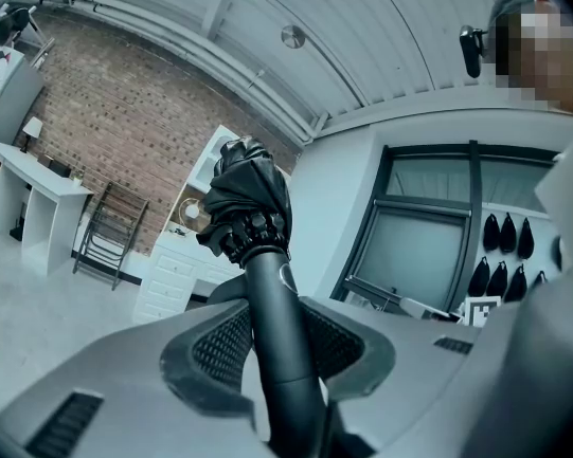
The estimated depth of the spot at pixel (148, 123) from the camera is 1.113 m.
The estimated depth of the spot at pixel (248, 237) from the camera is 0.116 m.
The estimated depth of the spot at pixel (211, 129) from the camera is 1.524 m.
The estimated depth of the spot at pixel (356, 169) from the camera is 1.458 m.
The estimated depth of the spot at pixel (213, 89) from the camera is 1.396 m.
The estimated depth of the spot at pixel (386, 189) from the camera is 1.621 m.
